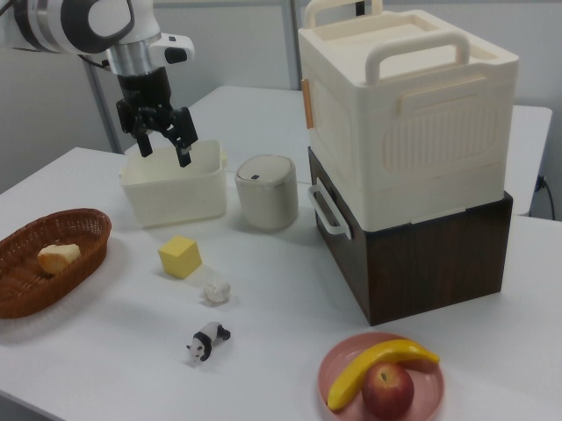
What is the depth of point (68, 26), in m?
0.667
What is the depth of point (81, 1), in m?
0.663
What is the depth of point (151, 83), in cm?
81.4
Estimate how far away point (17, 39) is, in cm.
72.1
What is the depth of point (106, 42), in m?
0.705
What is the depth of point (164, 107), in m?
0.843
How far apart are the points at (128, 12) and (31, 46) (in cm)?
14.3
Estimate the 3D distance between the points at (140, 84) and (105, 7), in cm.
14.2
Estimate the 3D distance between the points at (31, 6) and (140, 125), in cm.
25.1
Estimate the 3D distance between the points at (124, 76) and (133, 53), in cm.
6.5
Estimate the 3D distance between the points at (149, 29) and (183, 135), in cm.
16.5
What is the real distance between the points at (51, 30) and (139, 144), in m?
0.277
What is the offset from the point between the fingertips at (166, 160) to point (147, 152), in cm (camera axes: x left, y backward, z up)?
3.8, -1.7, 1.6
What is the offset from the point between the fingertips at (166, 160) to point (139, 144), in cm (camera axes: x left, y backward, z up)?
4.7, 0.0, 2.7
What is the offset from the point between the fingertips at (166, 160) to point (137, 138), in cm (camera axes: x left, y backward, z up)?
4.9, 0.6, 3.7
